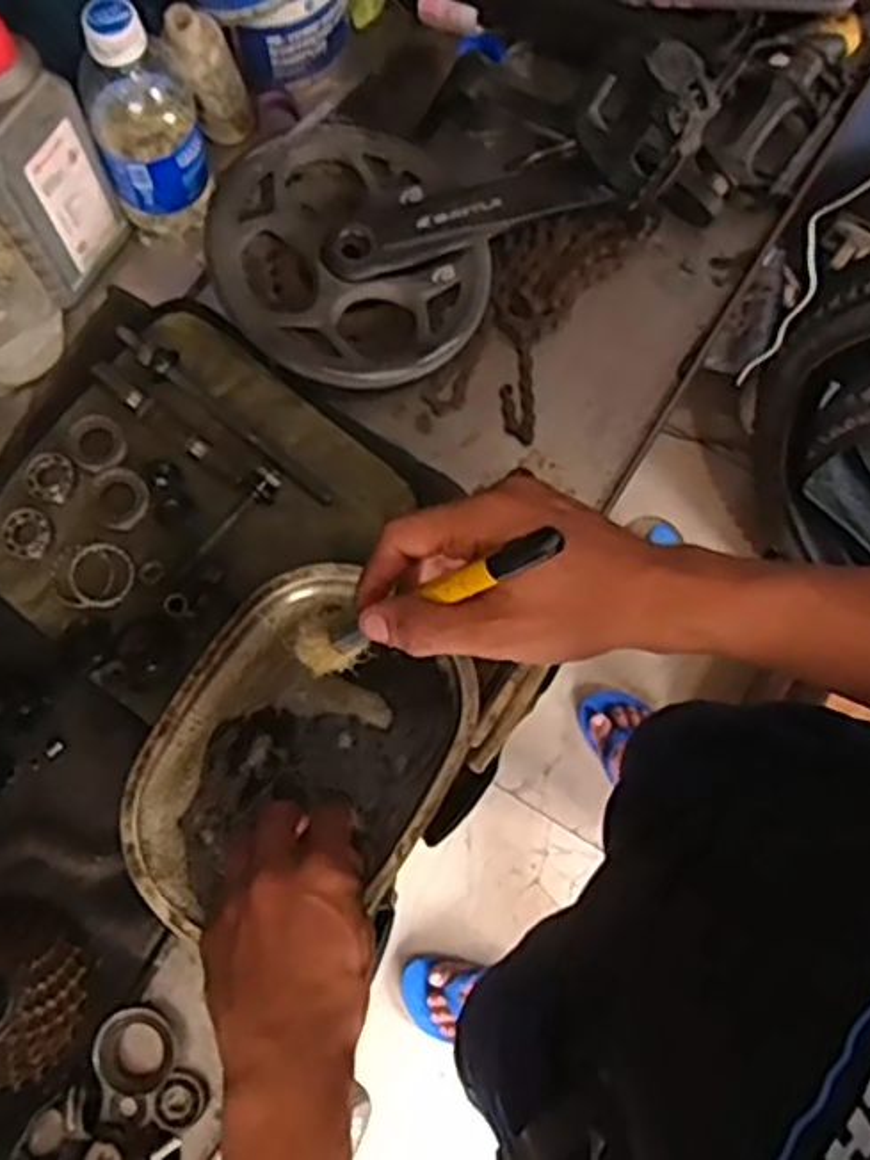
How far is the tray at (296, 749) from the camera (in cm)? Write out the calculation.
Edges: (360, 567), (155, 912)
Actual size ≈ 22.5 cm
Size in the image = sqrt((360 - 155)^2 + (912 - 567)^2) = 401 px
Focal length ≈ 990 px
Distance = focal length * actual size / size in the image = 990 * 22.5 / 401 = 55.5 cm
